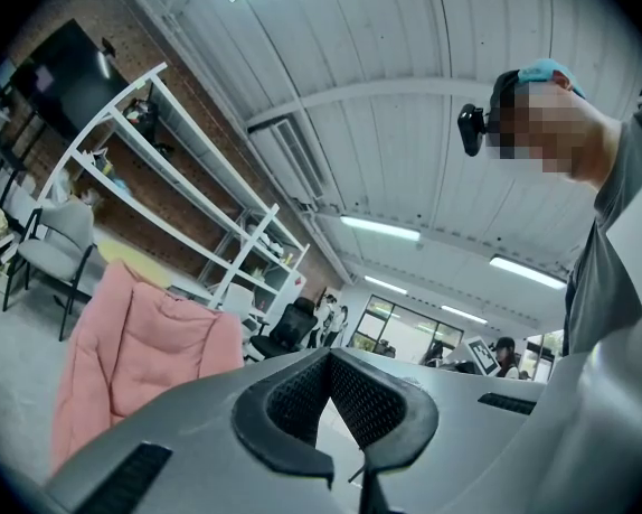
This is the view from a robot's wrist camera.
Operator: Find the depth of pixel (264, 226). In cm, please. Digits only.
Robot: 218.3
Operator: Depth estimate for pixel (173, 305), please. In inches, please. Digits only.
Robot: 22.2
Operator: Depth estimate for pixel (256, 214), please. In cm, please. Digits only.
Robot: 258.6
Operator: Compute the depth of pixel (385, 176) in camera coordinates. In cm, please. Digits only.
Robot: 205.2
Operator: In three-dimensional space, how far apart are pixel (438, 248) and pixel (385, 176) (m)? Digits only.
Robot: 1.619
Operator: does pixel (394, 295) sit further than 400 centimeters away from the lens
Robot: Yes
